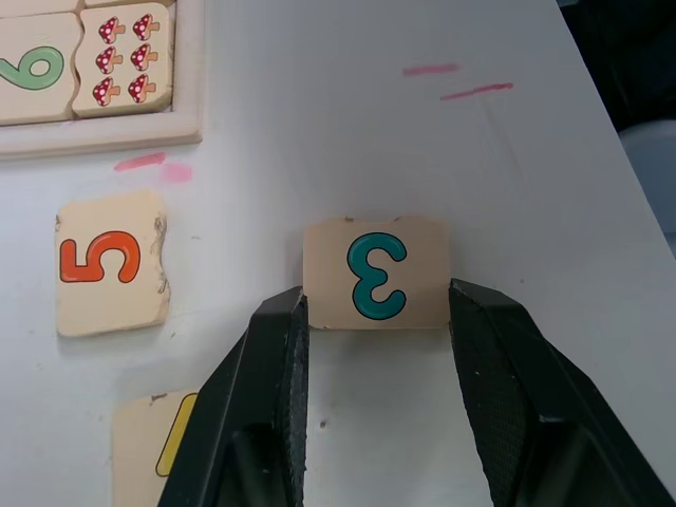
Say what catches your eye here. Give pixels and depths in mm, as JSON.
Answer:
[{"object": "yellow picture tile", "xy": [158, 450], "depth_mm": 97}]

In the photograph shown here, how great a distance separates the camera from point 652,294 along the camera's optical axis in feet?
0.346

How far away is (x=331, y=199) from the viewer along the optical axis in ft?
0.377

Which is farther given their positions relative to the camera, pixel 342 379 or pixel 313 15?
pixel 313 15

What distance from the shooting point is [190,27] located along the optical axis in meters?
0.128

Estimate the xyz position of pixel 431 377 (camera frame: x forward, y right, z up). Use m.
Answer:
(0.102, 0.023, -0.031)

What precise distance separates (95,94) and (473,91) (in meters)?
0.110

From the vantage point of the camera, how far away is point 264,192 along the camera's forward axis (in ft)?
0.379

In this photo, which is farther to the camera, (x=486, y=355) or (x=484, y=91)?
(x=484, y=91)

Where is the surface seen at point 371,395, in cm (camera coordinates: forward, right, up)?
(10.1, 0.8, -3.5)

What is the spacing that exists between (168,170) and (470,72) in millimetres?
92

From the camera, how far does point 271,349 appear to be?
0.070m

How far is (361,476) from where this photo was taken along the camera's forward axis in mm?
95

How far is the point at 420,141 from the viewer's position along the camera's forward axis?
11.8 centimetres

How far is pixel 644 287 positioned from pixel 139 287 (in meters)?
0.129

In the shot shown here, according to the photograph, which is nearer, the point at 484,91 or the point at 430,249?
the point at 430,249

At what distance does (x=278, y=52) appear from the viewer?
12.7 centimetres

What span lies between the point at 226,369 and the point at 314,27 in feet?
0.354
